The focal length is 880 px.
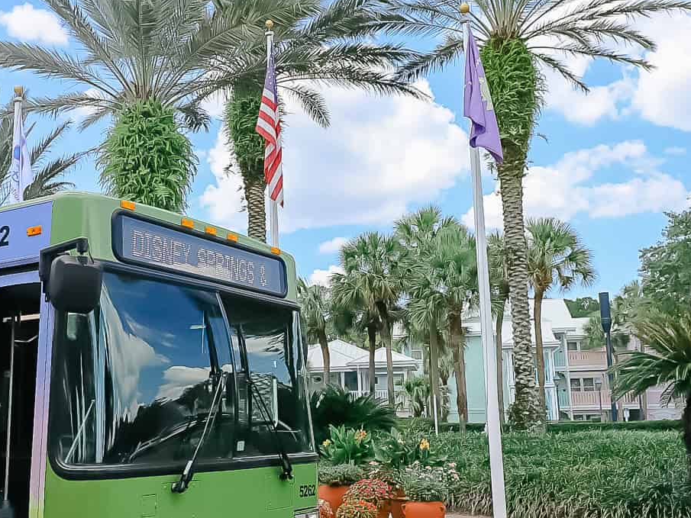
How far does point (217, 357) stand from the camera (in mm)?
5861

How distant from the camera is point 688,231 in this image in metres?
37.0

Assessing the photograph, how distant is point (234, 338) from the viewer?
20.0ft

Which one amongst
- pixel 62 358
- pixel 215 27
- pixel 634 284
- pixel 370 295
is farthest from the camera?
pixel 634 284

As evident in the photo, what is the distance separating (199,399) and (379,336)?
36.9m

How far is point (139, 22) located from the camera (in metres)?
17.0

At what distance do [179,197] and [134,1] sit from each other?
4.07 meters

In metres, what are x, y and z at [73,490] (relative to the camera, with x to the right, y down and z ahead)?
(-1.52, 1.30, 4.83)

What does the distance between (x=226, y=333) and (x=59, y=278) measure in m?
1.52

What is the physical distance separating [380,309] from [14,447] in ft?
111

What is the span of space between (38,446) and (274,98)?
404 inches

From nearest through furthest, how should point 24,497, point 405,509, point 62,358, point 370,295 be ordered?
point 62,358 < point 24,497 < point 405,509 < point 370,295

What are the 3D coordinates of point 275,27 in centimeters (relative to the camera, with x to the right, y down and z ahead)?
(-159, -519, 1975)

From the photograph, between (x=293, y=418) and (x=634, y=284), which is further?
(x=634, y=284)

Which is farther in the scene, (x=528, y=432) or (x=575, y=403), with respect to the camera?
(x=575, y=403)

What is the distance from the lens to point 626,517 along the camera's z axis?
11892 mm

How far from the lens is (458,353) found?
3731cm

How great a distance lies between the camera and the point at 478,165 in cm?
1139

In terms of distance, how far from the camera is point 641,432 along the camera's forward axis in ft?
62.7

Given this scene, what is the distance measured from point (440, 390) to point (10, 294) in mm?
45147

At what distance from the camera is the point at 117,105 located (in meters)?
19.7

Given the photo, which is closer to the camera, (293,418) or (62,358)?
(62,358)

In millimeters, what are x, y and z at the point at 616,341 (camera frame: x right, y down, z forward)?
(15389, 4723, 51921)
